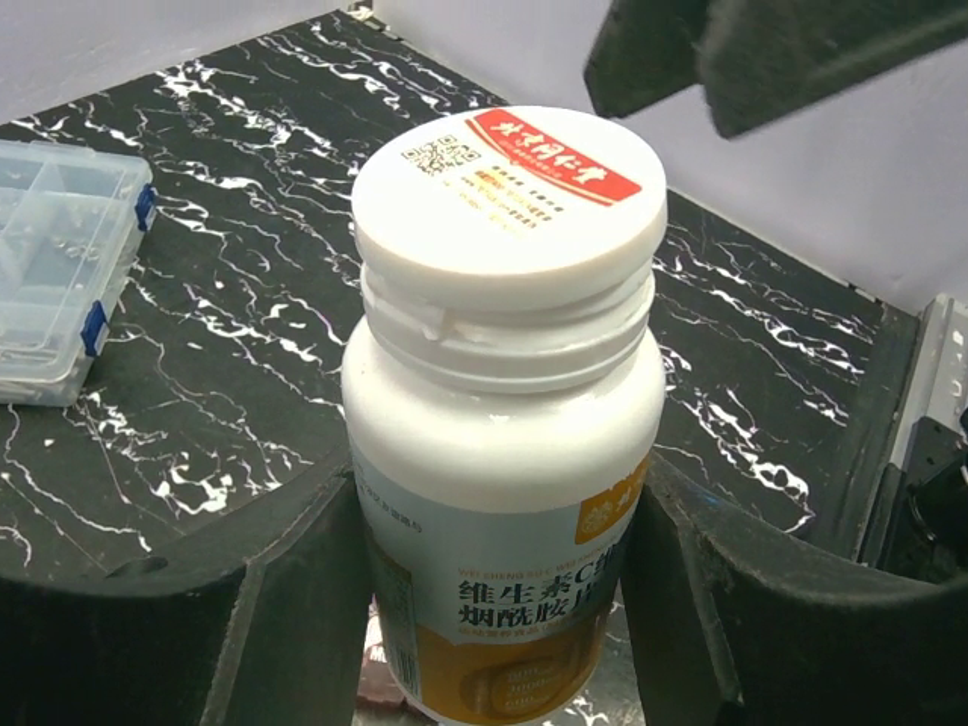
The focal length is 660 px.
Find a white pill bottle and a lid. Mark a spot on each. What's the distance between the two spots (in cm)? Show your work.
White pill bottle: pixel (502, 374), depth ≈ 7.7 cm
Lid: pixel (511, 195), depth ≈ 7.7 cm
Offset in the image plane ≈ 2.1 cm
Depth offset = 7.7 - 7.7 = 0.0 cm
Straight-line distance = √(offset in the image plane² + depth offset²) = √(2.1² + 0.0²) = 2.1 cm
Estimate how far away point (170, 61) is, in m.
0.639
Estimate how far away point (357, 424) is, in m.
0.092
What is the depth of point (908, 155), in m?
0.599
